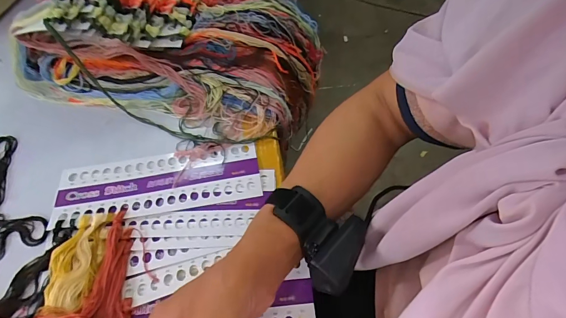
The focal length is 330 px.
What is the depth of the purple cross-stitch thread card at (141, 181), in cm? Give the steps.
Opposite edges: (55, 200), (259, 169)
True size ≈ 24.9 cm
Apparent size = √((259 − 55)² + (200 − 169)²) = 206 px
Depth = focal length × true size / apparent size = 330 × 24.9 / 206 = 39.9 cm
